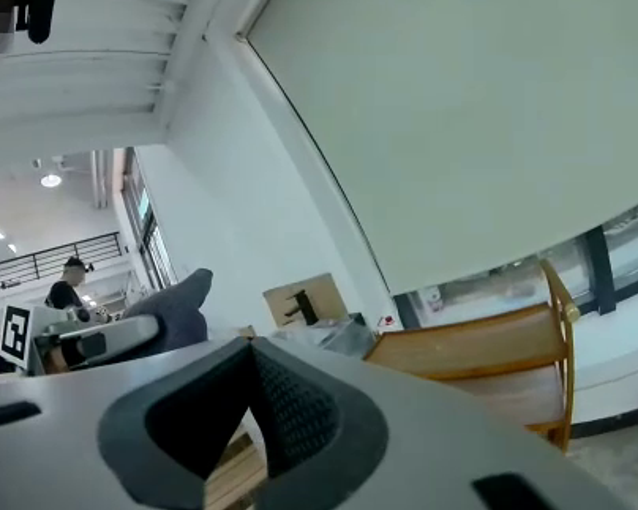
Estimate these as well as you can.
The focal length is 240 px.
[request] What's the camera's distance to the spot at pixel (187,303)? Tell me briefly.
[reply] 20.8 centimetres.
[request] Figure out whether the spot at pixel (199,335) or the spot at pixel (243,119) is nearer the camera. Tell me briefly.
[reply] It's the spot at pixel (199,335).
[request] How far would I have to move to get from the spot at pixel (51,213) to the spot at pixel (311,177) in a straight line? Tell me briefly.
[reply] My estimate is 723.0 centimetres.
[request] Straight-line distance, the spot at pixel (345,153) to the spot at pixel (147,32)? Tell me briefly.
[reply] Approximately 169.7 centimetres.
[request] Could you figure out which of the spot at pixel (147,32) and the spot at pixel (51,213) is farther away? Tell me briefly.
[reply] The spot at pixel (51,213) is deeper.
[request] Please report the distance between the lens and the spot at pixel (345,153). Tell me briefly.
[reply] Maybe 115.4 centimetres.
